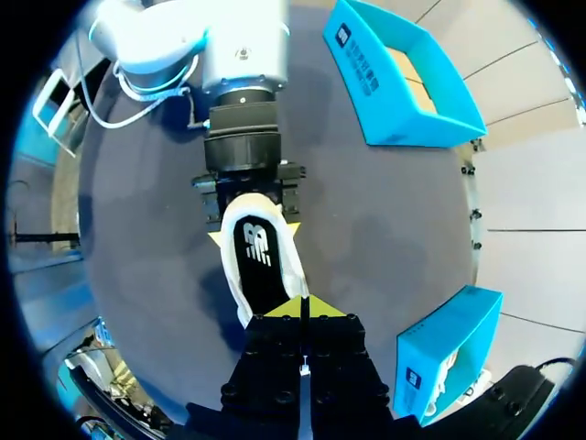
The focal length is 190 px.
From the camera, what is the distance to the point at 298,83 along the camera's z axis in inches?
11.90

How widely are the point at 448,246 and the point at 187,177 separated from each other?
0.572m

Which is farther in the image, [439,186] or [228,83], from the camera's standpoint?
[439,186]

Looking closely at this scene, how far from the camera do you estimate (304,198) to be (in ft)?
0.992

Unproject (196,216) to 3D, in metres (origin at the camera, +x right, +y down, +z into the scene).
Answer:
(-0.169, -0.013, 0.263)

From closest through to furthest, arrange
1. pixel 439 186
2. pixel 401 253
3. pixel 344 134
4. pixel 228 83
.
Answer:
pixel 228 83, pixel 344 134, pixel 401 253, pixel 439 186

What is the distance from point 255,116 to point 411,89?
0.473 m

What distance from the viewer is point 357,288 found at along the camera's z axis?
0.323m

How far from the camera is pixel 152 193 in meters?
0.243

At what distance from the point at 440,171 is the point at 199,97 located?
55.8 centimetres

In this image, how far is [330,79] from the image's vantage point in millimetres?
318

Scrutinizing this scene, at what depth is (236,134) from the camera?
0.510 feet

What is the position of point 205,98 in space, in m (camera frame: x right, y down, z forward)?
(-0.184, -0.232, 0.262)

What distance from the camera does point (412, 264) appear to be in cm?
35.4

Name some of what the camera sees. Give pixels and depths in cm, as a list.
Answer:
- dark insole (255, 247): 24.5 cm

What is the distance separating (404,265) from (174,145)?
484 mm

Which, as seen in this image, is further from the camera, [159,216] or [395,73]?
[159,216]

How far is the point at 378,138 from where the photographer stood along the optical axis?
0.996ft
